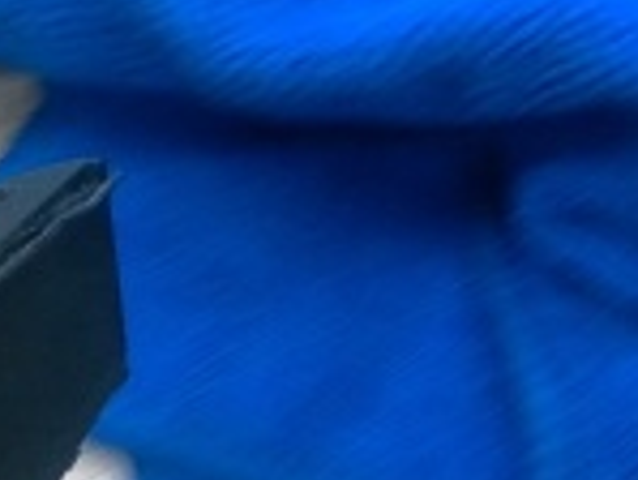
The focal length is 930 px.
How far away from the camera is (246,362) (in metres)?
0.14

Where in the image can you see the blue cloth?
[430, 122]

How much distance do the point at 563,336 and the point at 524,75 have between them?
0.03 m

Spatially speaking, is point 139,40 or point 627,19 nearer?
point 627,19

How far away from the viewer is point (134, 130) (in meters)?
0.15

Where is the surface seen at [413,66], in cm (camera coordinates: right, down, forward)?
(1.2, -2.2, 11.8)

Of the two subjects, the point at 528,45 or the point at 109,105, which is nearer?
the point at 528,45

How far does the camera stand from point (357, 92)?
0.402ft

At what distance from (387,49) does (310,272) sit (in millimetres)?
33

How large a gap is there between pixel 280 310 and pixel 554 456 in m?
0.04

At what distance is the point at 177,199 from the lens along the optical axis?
0.455ft

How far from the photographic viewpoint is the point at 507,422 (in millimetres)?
127

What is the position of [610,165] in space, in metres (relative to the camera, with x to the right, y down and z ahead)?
(0.038, -0.010, 0.118)

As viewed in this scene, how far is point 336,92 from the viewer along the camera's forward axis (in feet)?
0.40

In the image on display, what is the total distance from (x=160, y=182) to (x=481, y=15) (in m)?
0.06

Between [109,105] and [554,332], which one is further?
[109,105]

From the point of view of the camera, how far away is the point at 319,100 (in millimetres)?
125

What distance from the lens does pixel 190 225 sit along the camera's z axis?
136 mm
